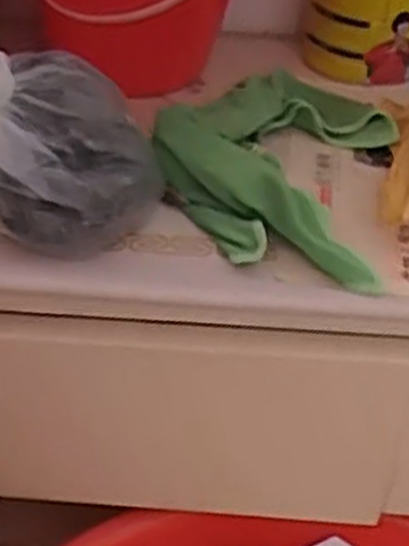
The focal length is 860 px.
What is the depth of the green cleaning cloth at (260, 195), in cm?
58.8
